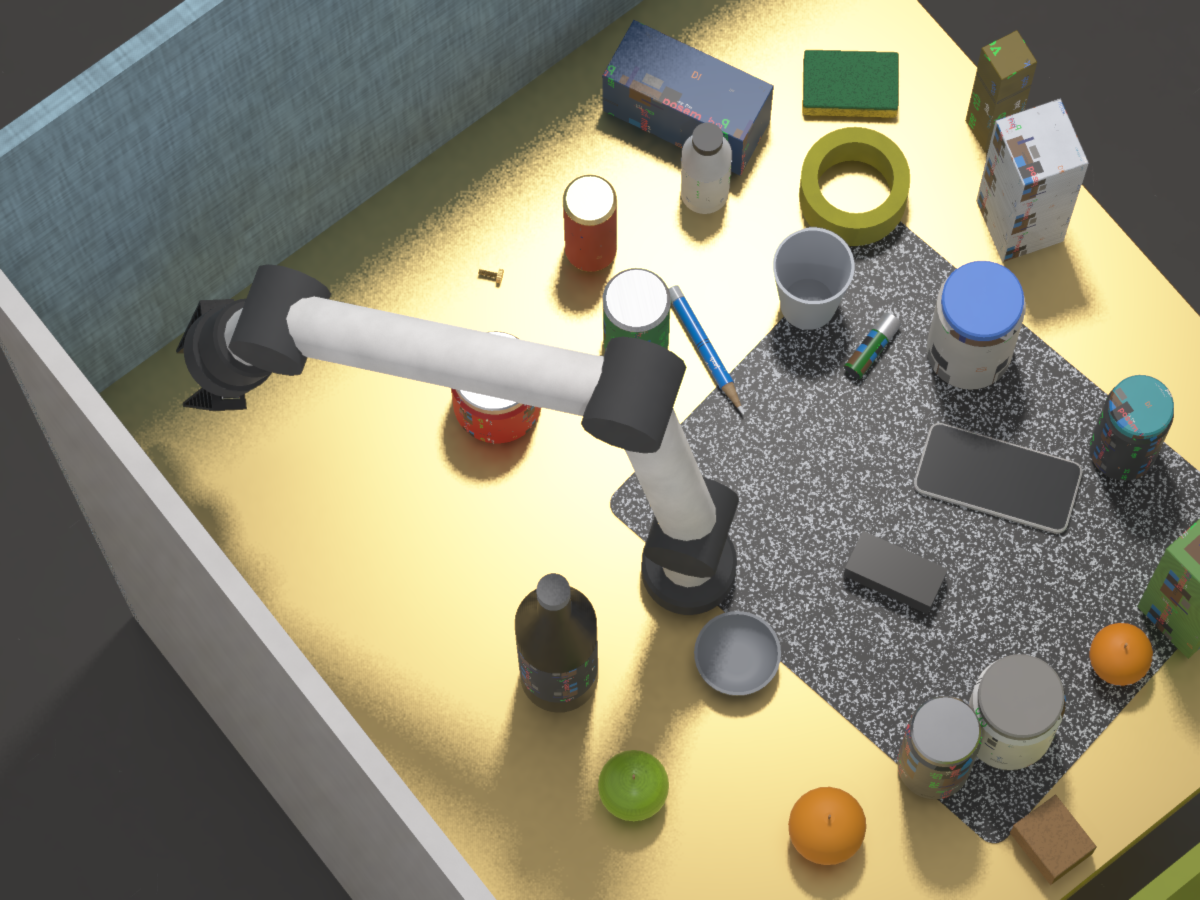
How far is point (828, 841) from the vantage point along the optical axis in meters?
3.345

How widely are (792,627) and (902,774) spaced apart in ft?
0.600

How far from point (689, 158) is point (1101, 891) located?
1130 millimetres

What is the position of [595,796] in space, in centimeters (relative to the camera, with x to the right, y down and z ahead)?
(-0.4, 33.1, 342.4)

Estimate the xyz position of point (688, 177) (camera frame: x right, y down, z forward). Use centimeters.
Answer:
(8.7, -26.9, 353.7)

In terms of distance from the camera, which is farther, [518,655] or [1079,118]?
[1079,118]

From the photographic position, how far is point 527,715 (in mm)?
3449

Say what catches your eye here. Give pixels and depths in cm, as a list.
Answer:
- cup (812, 276): 357.5 cm
- box (1053, 839): 336.9 cm

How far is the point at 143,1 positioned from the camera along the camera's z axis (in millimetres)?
4501

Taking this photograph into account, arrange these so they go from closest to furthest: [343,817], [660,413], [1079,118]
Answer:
1. [660,413]
2. [343,817]
3. [1079,118]

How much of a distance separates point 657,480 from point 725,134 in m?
0.515

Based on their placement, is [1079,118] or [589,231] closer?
[589,231]

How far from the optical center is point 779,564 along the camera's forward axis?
137.50 inches

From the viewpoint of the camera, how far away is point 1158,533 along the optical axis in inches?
137.78

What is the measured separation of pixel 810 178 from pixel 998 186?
19.3cm

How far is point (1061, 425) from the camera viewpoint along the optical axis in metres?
3.535

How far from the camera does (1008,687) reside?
10.905ft

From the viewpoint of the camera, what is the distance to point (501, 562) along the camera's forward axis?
3497 mm
